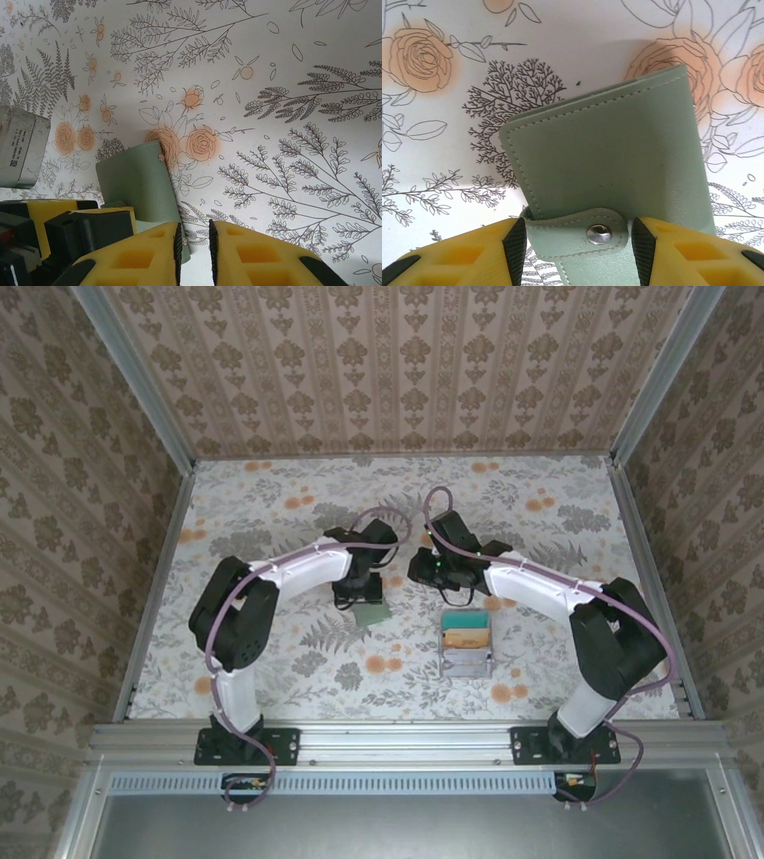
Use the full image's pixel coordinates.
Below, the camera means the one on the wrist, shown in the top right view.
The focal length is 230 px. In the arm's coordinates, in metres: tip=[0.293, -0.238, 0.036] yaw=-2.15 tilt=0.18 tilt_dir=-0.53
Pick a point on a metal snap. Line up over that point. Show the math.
Metal snap: pixel (598, 233)
Where the gripper would land: (579, 228)
Error right in the image ~ 0.008 m
Error up in the image ~ -0.001 m
Image right, in the arm's axes = (cos(yaw), sin(yaw)) = (cos(-2.15), sin(-2.15)) = (-0.547, -0.837)
Image up, in the arm's axes = (-sin(yaw), cos(yaw)) = (0.837, -0.547)
Move = error right * image right + error up * image up = 0.008 * (-0.547, -0.837) + (-0.001) * (0.837, -0.547) = (-0.005, -0.006) m
New position = tip + move = (0.293, -0.238) + (-0.005, -0.006) = (0.288, -0.244) m
Length of the move = sqrt((-0.005)**2 + (-0.006)**2) = 0.008 m
Lined up to begin with (within 0.02 m)? 0.008 < 0.02, so yes
